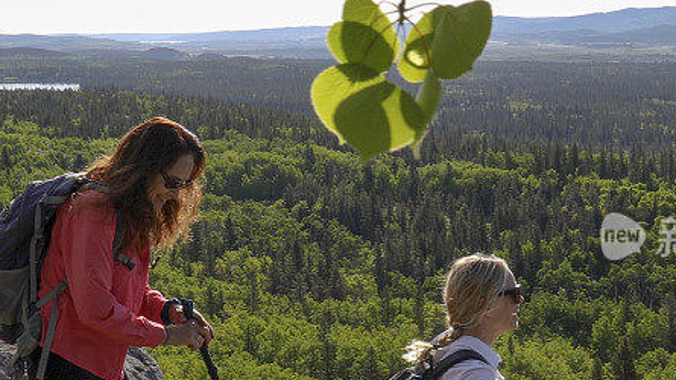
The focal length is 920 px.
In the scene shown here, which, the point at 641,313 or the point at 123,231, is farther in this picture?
the point at 641,313

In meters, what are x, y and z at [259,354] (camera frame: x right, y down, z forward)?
(-5.74, 11.97, 66.44)

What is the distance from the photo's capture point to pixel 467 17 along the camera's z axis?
755 mm

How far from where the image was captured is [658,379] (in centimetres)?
6606

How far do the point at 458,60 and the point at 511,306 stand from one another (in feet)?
9.16

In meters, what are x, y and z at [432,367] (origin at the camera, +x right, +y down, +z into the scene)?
(0.33, 0.61, 3.18)

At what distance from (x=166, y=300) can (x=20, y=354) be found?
97cm

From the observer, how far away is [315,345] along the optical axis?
216ft

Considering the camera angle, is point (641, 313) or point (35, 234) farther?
point (641, 313)

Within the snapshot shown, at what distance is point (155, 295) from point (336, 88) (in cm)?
322

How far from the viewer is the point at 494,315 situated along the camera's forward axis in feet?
11.0

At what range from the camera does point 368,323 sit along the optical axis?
7576cm

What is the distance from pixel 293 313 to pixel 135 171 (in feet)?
245

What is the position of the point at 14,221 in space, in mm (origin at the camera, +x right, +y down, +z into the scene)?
(-1132, 109, 3215)

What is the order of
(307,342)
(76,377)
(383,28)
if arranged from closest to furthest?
1. (383,28)
2. (76,377)
3. (307,342)

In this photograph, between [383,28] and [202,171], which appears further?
[202,171]

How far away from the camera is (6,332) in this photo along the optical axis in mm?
3277

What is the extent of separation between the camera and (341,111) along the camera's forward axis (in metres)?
0.77

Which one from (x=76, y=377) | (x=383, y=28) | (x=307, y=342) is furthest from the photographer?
(x=307, y=342)

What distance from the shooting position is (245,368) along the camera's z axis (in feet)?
195

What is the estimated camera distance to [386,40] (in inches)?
30.7

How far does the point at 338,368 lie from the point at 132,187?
6246 cm

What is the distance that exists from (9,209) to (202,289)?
75.9 m
